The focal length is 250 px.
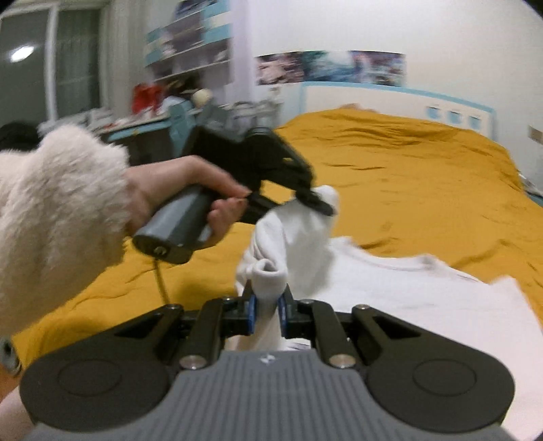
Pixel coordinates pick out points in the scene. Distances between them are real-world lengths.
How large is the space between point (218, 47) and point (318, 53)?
0.866 m

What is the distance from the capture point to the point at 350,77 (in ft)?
5.360

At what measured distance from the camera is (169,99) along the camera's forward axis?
204.3 centimetres

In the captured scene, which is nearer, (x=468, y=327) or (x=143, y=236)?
(x=143, y=236)

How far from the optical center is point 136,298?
1.024 feet

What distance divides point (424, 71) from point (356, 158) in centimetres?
110.2

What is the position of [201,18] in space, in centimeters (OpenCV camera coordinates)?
(-62.2, -189.6, 167.3)

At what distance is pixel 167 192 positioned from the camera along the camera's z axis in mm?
185

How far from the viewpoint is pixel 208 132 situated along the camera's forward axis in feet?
0.707

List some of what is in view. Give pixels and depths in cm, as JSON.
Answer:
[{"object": "yellow bed", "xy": [407, 169], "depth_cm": 96.0}, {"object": "white garment", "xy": [424, 299], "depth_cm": 30.0}]

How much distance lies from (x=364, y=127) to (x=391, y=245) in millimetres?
1192

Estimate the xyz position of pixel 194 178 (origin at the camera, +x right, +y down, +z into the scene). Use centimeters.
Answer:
(-6.1, -3.9, 19.9)

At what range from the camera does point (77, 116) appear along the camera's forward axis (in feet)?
5.920

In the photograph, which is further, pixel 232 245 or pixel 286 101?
pixel 286 101

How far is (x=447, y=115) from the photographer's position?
135.6 cm

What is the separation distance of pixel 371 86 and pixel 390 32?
49.3 centimetres

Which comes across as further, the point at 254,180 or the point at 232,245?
the point at 232,245

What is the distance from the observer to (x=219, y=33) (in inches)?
65.79
